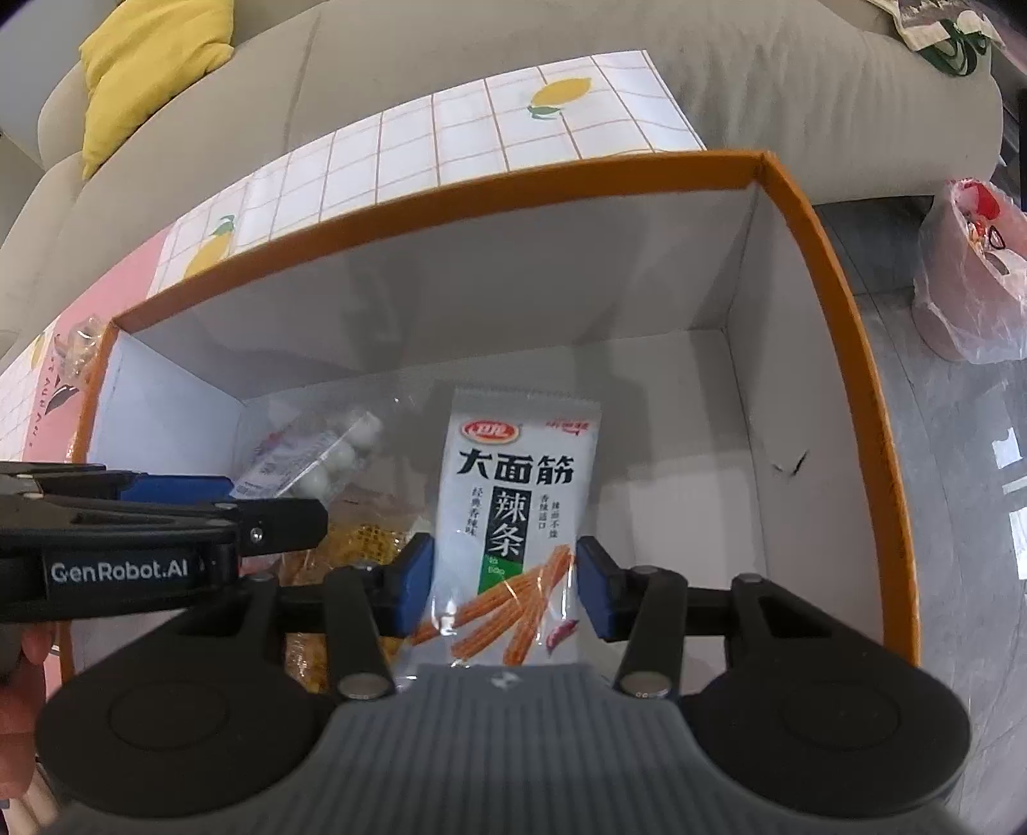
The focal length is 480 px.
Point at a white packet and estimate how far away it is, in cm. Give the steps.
Location: (518, 453)
Opposite edges: (436, 524), (576, 537)
Apparent span = sqrt((576 - 436)^2 + (537 - 524)^2) = 141 px
Real span: about 4.3 cm
Distance from the camera = focal length * real span / apparent span = 480 * 4.3 / 141 = 14.6 cm
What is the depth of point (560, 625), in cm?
13.5
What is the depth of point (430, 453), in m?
0.23
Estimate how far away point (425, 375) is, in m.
0.24
